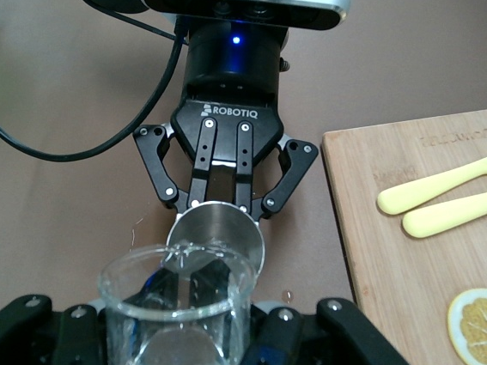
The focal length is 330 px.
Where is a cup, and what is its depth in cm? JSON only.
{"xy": [176, 298], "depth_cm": 13.2}
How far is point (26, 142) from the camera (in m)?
0.428
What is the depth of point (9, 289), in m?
0.336
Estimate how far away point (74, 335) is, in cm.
9.3
